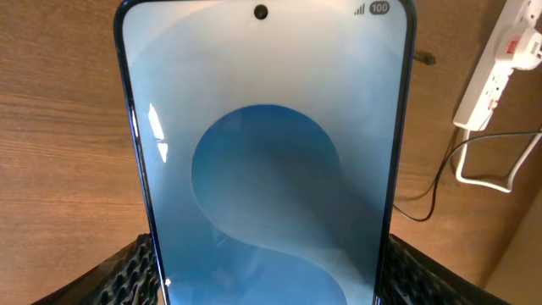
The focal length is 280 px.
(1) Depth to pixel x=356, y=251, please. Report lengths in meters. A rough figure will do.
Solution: Approx. 0.08 meters
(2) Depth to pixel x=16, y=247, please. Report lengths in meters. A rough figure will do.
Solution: Approx. 0.25 meters
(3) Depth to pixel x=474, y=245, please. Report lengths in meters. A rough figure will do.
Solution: Approx. 0.66 meters
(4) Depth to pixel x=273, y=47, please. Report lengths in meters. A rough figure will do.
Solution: Approx. 0.07 meters
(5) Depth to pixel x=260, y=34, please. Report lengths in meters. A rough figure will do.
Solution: Approx. 0.07 meters
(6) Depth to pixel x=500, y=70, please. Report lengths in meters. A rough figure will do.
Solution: Approx. 0.42 meters
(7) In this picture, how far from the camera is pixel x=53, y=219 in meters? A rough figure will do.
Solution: Approx. 0.26 meters
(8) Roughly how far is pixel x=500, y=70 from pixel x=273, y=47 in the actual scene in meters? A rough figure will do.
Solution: Approx. 0.51 meters
